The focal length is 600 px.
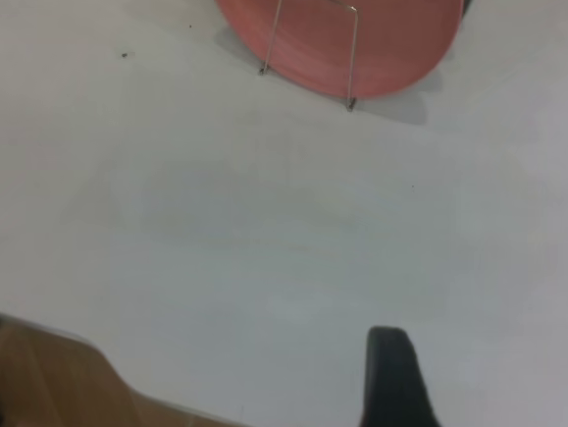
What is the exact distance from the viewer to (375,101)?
519mm

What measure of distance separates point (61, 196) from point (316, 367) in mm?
230

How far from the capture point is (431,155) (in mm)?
498

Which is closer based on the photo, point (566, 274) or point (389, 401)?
point (389, 401)

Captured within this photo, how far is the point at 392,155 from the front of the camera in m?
0.495

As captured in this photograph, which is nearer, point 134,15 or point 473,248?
point 473,248

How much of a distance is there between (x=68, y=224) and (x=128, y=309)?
0.083 metres

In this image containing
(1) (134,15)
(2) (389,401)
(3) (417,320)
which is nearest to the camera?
(2) (389,401)

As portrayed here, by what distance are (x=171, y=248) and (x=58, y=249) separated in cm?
8.1

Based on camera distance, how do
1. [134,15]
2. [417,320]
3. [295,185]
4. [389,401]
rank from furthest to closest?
[134,15], [295,185], [417,320], [389,401]

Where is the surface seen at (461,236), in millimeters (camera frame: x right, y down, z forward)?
(137, 18, 467)

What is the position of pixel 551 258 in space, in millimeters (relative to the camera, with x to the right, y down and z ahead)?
(205, 35, 465)

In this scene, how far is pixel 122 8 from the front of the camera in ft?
1.779

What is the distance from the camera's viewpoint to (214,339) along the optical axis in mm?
416

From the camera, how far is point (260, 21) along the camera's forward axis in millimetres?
510

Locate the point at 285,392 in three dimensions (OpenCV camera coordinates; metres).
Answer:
(0.001, 0.121, 0.404)

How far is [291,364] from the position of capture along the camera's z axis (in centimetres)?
41.2

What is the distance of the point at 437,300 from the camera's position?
17.40 inches

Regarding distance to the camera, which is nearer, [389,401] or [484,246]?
[389,401]

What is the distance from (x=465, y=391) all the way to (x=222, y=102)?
0.294 m

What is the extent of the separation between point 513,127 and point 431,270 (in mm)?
158

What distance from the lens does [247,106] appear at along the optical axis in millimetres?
506

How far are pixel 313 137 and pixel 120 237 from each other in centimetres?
17.6
